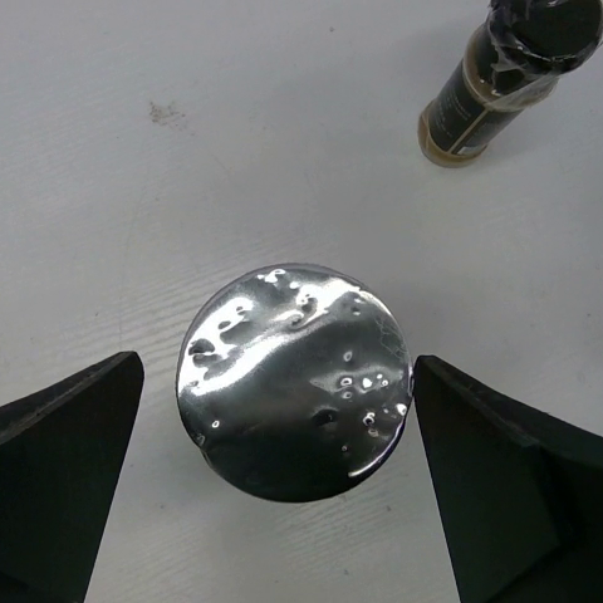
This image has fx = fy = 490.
<question>Tell me the width of the grey lid in the real world. (in inches)</question>
<answer>about 2.2 inches</answer>
<question>For the log: distance between the tall dark jar at (499,78) and the grey lid at (294,380) (inches)?</question>
<answer>about 6.1 inches</answer>
<question>depth of the tall dark jar
(in inches)</question>
<answer>about 7.5 inches</answer>
